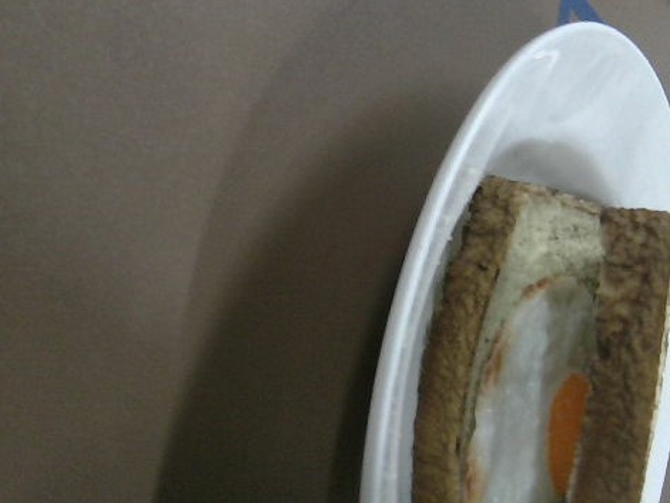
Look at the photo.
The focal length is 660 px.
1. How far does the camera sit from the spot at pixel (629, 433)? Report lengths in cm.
15.2 cm
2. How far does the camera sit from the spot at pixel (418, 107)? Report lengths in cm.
17.9 cm
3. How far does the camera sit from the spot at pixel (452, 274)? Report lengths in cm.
16.5 cm
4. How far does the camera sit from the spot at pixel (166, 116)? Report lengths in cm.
12.0 cm
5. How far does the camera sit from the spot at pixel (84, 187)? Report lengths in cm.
11.0 cm
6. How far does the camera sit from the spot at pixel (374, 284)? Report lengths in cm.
17.2 cm
